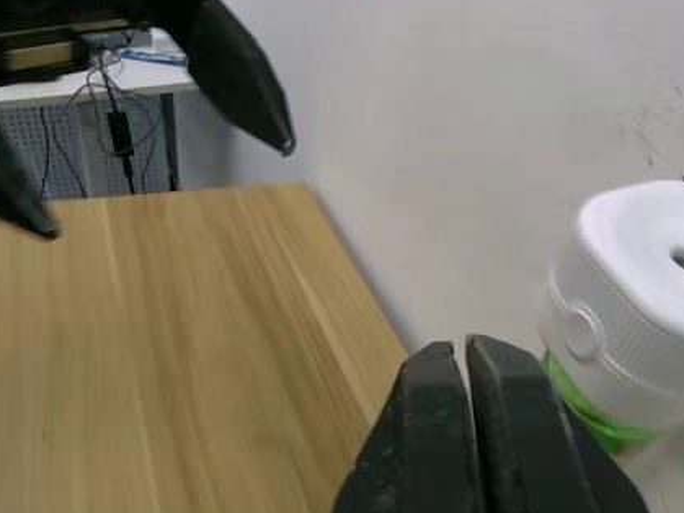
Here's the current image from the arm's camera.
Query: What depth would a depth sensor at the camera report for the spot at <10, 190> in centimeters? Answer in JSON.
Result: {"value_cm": 15.5}
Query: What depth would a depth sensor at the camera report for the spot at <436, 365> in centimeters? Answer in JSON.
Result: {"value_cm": 8.2}
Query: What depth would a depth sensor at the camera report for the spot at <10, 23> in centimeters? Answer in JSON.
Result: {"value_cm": 19.8}
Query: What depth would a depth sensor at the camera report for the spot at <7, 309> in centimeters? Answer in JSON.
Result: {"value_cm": 47.1}
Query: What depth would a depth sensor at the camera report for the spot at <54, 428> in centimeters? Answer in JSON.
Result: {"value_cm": 39.3}
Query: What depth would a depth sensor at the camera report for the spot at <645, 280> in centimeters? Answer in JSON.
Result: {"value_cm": 13.7}
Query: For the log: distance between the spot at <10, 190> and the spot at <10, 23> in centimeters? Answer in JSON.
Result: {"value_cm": 7.0}
